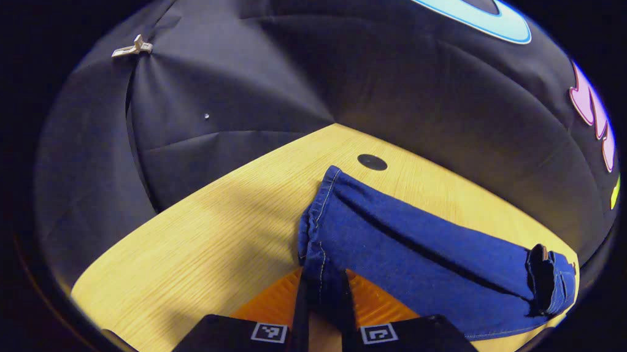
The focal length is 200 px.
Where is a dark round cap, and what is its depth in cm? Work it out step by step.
Location: (372, 162)
Edges: (358, 155), (386, 169)
Size in pixels = sqrt((386 - 358)^2 + (169 - 155)^2) = 31 px
Physical size: about 5.3 cm
Distance from the camera = focal length * physical size / size in pixels = 200 * 5.3 / 31 = 34.2 cm
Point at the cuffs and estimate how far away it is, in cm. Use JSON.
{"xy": [318, 253], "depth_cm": 15.3}
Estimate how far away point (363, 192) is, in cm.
22.8
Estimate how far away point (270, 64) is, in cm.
32.2
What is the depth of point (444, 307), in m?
0.121
